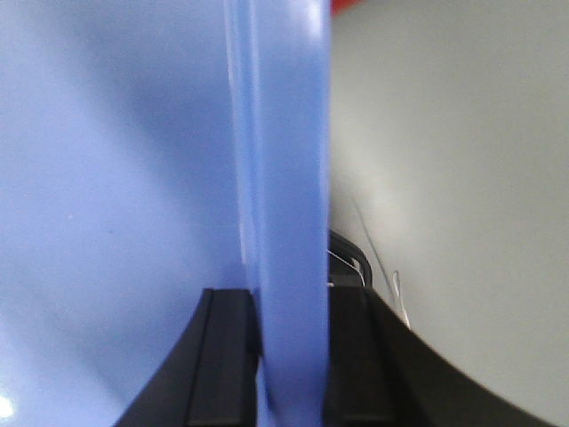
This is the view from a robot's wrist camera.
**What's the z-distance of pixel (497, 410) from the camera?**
2.6 inches

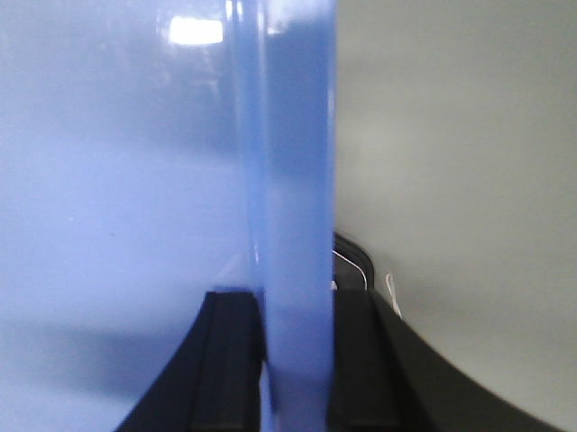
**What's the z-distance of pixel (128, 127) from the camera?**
4.8 inches

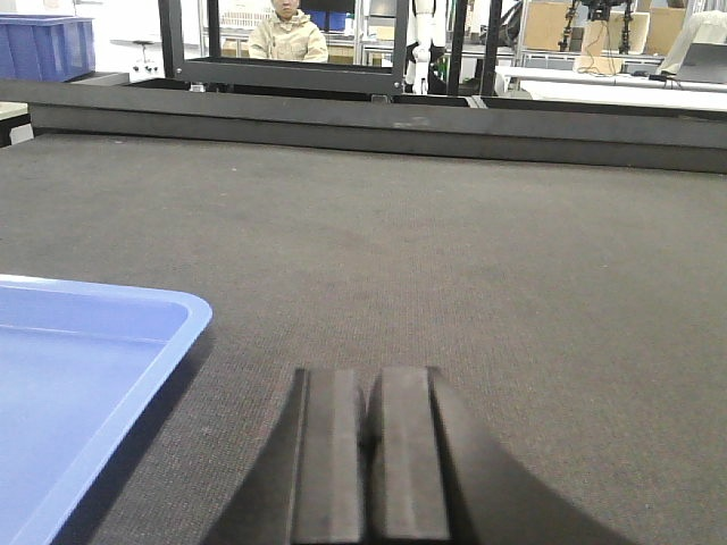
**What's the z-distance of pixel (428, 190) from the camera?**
30.5 inches

